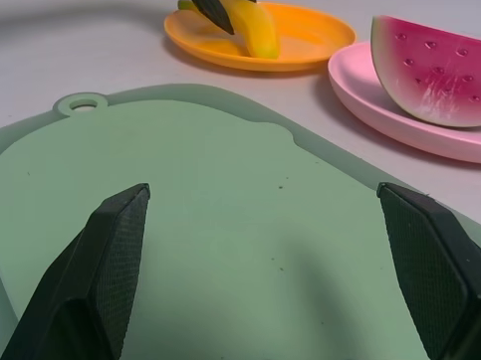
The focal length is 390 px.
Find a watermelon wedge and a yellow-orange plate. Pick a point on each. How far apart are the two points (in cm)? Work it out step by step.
Watermelon wedge: at (454, 80), depth ~ 26.0 cm
Yellow-orange plate: at (311, 34), depth ~ 44.3 cm
Gap across the image ~ 11.2 cm
Depth gap = 44.3 - 26.0 = 18.3 cm
Straight-line distance = sqrt(gap across the image**2 + depth gap**2) = sqrt(11.2**2 + 18.3**2) = 21.5 cm
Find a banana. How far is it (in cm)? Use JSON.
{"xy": [251, 20], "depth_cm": 37.2}
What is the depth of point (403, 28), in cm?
26.9
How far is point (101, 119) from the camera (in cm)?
27.6
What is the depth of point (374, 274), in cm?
17.9
